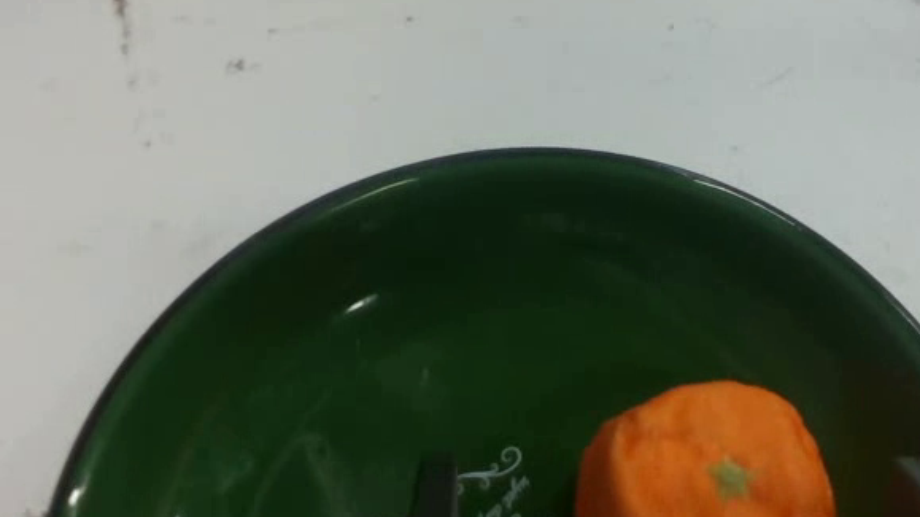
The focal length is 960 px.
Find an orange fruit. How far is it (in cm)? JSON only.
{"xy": [707, 514], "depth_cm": 20.1}
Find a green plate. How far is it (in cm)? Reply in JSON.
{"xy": [474, 307], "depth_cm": 26.9}
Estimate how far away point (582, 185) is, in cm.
26.1
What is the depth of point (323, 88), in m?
0.324
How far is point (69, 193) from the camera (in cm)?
31.1
